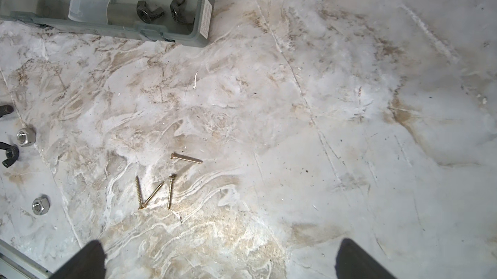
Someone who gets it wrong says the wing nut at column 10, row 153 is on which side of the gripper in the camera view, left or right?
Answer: Right
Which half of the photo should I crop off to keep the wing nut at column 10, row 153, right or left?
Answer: Right
